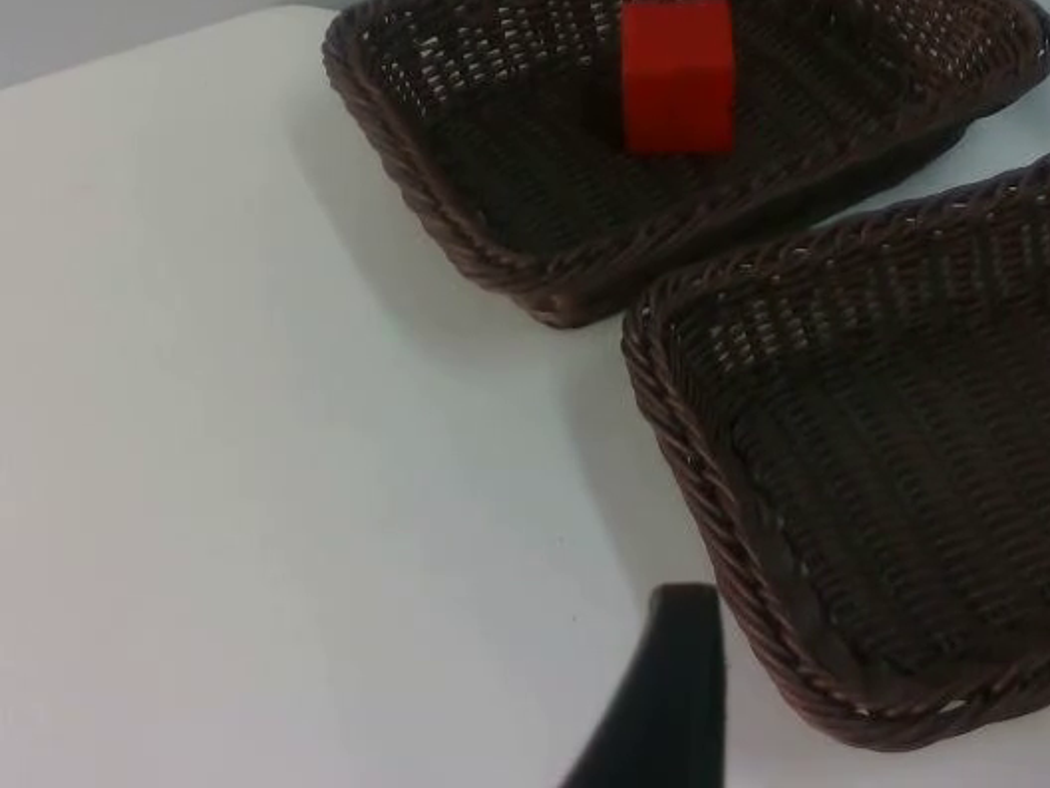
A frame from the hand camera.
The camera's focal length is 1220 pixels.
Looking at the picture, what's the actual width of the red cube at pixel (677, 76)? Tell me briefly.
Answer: About 4.9 centimetres, judging by the image.
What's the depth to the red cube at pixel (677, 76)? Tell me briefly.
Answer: That's 52.5 centimetres.
